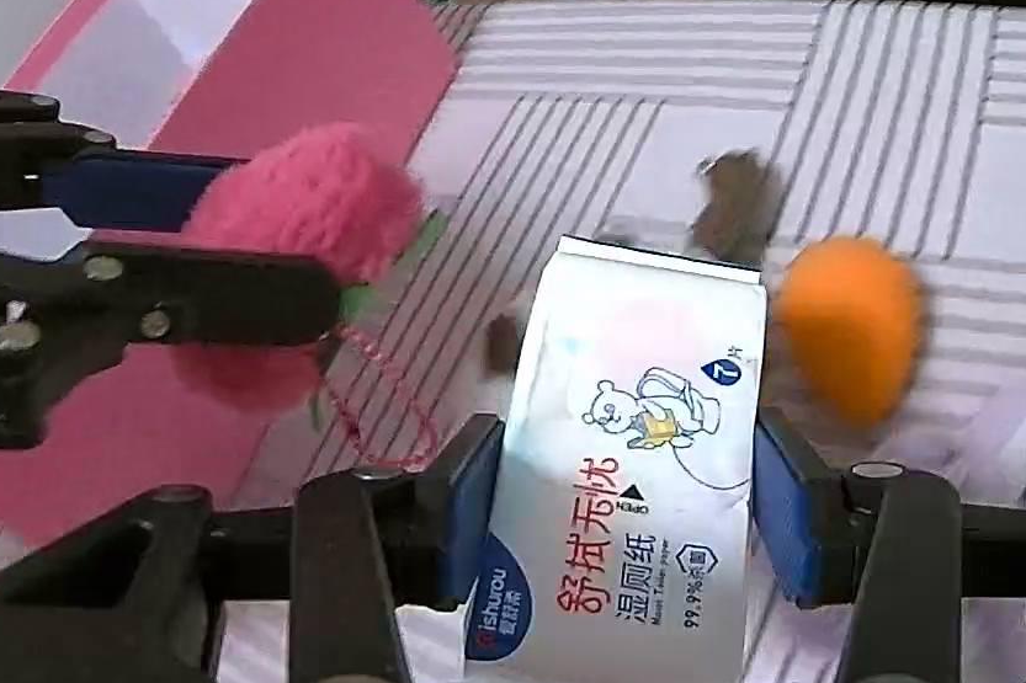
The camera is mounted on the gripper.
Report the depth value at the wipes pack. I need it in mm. 132mm
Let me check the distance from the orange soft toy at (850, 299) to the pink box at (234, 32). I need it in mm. 231mm
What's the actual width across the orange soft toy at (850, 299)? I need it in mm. 42mm
